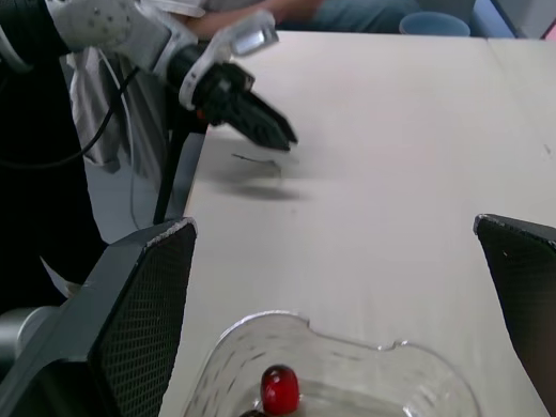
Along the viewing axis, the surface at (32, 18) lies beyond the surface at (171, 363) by 28 cm.
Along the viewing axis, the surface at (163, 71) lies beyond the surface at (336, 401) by 12 cm.
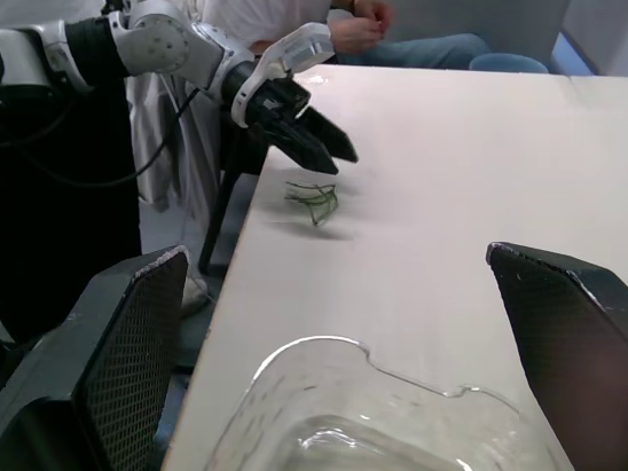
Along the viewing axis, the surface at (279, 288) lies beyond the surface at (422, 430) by 9 cm.
